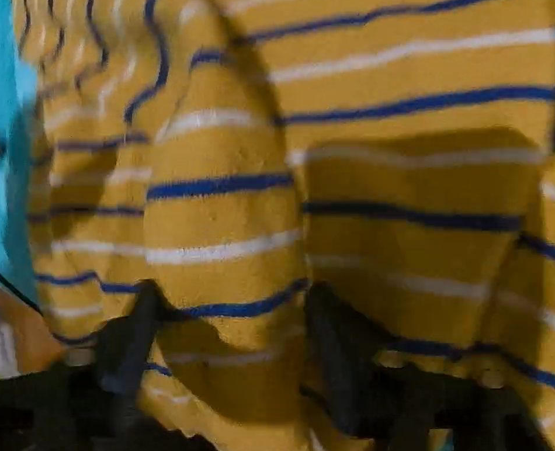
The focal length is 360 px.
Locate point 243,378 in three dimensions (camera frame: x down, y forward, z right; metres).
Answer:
(0.051, 0.112, -0.010)

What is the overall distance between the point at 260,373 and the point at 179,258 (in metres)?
0.047

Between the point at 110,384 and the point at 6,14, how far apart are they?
391 mm

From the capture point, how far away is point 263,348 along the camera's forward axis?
0.364ft

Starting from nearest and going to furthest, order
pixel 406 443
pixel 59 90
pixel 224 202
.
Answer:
pixel 406 443 < pixel 224 202 < pixel 59 90

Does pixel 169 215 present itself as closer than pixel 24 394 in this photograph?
No

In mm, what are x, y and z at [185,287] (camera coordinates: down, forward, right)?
(20, 111, -29)

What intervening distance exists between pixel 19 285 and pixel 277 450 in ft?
0.886

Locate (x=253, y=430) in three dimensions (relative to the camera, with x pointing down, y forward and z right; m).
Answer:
(0.074, 0.114, -0.006)

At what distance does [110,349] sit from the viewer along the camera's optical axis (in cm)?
7.7

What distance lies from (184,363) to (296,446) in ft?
0.176

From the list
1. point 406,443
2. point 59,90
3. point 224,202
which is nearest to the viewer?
point 406,443

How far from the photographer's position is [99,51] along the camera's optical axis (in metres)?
0.157

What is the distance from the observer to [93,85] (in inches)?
6.50

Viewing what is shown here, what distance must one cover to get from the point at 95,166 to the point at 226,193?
4.28 inches

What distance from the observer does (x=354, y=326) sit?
89 millimetres

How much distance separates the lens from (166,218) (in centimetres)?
11.1

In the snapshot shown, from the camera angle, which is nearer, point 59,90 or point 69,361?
point 69,361

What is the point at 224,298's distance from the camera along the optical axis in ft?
0.358

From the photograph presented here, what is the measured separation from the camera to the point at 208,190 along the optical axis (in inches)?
4.21

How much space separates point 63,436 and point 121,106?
15.7cm

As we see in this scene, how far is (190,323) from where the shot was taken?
11.3 cm

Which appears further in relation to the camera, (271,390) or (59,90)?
(59,90)
